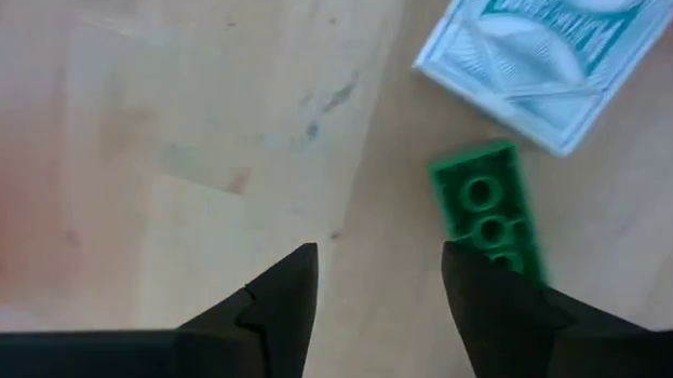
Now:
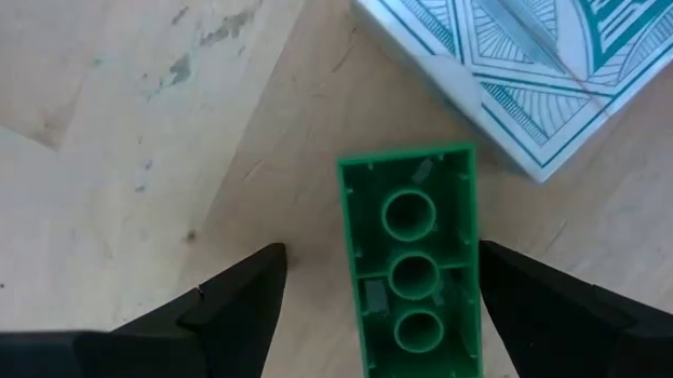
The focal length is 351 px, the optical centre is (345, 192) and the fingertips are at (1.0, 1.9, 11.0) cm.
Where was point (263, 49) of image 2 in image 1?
[363, 106]
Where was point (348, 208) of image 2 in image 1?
[444, 196]
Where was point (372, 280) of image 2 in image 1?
[465, 239]
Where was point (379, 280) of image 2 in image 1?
[468, 239]
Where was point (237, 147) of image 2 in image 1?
[356, 170]
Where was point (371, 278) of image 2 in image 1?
[463, 239]
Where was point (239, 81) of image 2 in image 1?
[350, 129]
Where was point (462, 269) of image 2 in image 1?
[522, 223]
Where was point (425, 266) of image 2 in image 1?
[497, 225]
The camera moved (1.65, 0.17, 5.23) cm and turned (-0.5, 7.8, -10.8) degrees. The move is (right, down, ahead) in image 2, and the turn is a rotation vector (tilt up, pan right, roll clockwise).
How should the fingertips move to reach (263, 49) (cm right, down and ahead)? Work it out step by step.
Match in image 1: (363, 106)
Lens distortion: small
Without the rotation = (363, 106) rotated by (0.5, -7.8, 10.8) degrees = (332, 103)
Parallax in x = 332 - 263 = 69 px
Pixels from centre = 332 - 345 = -13 px
Depth = (focal length · move right - pixels from centre · move ahead) / parallax = (351 · 1.65 - (-13) · 5.23) / 69 = (579.15 - (-67.99)) / 69 = 647.14 / 69 = 9.4 cm
Right of the camera = (x - centre x) · depth / focal length = (263 - 345) · 9.4 / 351 = -2.2 cm
Down from the camera = (y - centre y) · depth / focal length = (49 - 192) · 9.4 / 351 = -3.8 cm
Offset = (right, down, depth) - fingertips = (-2.2, -3.8, 9.4) - (1.0, 1.9, 11.0) = (-3.2, -5.7, -1.6) cm
Is that point where the fingertips would close? no
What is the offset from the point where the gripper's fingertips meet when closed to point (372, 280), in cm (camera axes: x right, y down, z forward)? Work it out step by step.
Match in image 1: (465, 239)
Lens distortion: small
Without the rotation = (465, 239) rotated by (0.5, -7.8, 10.8) degrees = (404, 251)
Parallax in x = 404 - 372 = 32 px
Pixels from centre = 404 - 345 = 59 px
Depth = (focal length · move right - pixels from centre · move ahead) / parallax = (351 · 1.65 - 59 · 5.23) / 32 = (579.15 - 308.57) / 32 = 270.58 / 32 = 8.5 cm
Right of the camera = (x - centre x) · depth / focal length = (372 - 345) · 8.5 / 351 = 0.7 cm
Down from the camera = (y - centre y) · depth / focal length = (280 - 192) · 8.5 / 351 = 2.1 cm
Offset = (right, down, depth) - fingertips = (0.7, 2.1, 8.5) - (1.0, 1.9, 11.0) = (-0.3, 0.2, -2.5) cm
Is that point where the fingertips would close? yes
